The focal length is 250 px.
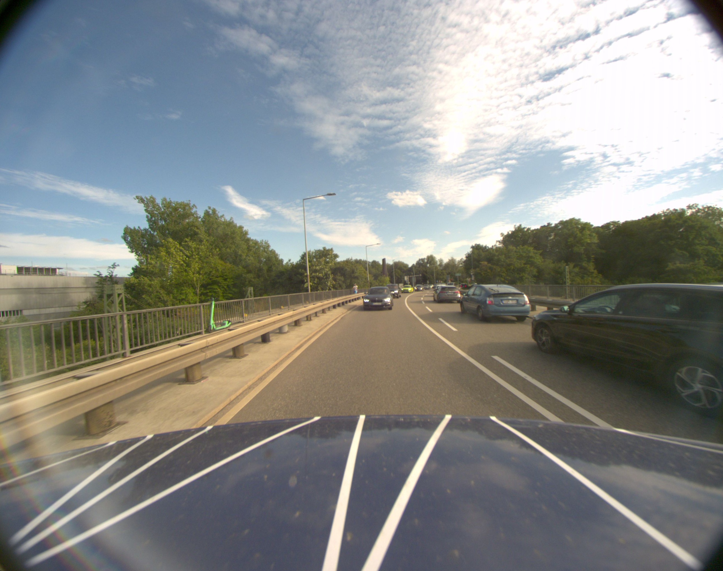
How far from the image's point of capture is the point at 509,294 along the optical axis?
9493 mm

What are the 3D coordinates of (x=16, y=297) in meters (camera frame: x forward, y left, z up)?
(64.19, 87.71, -2.18)

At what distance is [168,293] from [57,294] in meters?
64.3

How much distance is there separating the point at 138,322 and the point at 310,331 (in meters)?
4.55

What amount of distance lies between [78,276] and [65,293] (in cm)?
585

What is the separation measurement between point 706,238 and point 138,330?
88.9 metres

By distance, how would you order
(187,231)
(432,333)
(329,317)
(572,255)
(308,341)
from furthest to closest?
(572,255), (187,231), (329,317), (432,333), (308,341)

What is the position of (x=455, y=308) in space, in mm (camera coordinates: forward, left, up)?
(16419, -5988, -1312)

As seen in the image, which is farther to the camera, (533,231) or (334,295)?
(533,231)

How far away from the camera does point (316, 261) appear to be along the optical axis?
41379 millimetres

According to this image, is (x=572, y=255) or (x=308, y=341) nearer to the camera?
(x=308, y=341)

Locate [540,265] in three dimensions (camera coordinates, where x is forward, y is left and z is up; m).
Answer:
(55.23, -38.67, 5.09)

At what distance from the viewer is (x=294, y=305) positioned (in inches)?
640

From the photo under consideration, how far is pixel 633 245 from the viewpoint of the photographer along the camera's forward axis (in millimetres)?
58445

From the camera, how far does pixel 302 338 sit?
790 cm

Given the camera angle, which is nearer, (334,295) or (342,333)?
(342,333)

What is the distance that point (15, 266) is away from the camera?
67136mm

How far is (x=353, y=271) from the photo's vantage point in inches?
1745

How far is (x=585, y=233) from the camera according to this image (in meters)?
57.6

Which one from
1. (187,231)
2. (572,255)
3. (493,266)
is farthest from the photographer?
(572,255)

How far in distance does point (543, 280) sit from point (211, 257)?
66.5 metres

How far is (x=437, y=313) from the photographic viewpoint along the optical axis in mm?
13947

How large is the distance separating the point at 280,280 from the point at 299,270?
6947 mm
